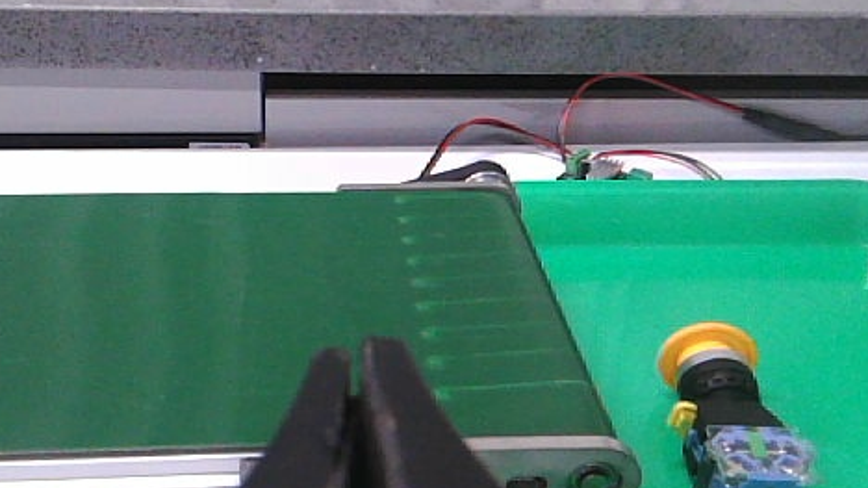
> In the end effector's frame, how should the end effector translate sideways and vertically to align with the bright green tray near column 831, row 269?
22.8 centimetres right and 12.8 centimetres down
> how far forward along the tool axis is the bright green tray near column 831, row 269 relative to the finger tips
29.1 centimetres
